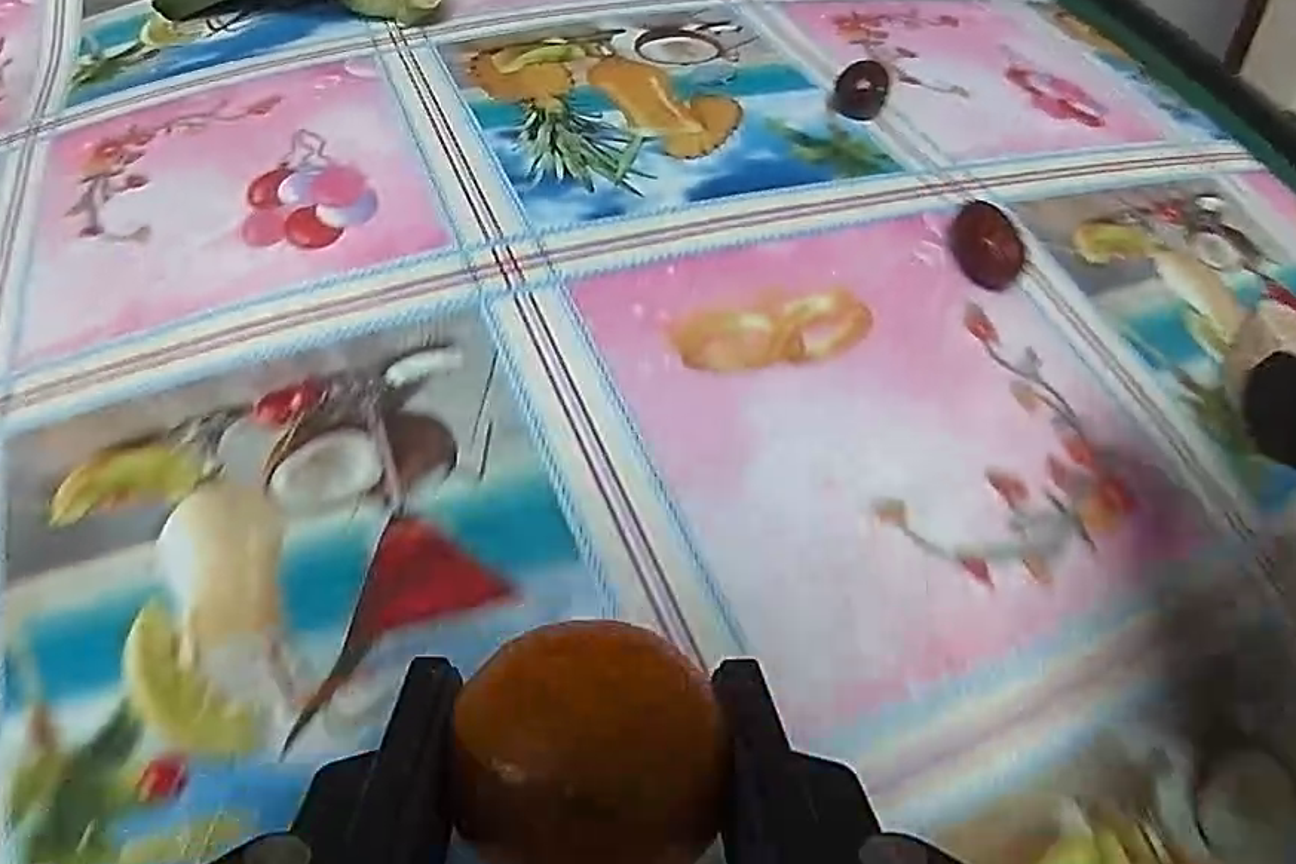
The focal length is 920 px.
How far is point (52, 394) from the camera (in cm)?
19.4
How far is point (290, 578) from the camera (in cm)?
16.6
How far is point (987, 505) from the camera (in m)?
0.181
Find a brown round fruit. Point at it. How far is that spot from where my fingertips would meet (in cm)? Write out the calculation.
Where the fingertips would meet: pixel (583, 688), depth ≈ 13.1 cm
Brown round fruit: pixel (591, 740), depth ≈ 9.5 cm
Ahead = object depth − fingertip depth = 9.5 − 13.1 = -3.6 cm
Right of the fingertips ≈ 0.1 cm
Down from the fingertips ≈ -0.4 cm
Distance = √(ahead² + right² + down²) = √((-3.6)² + 0.1² + (-0.4)²) = 3.6 cm
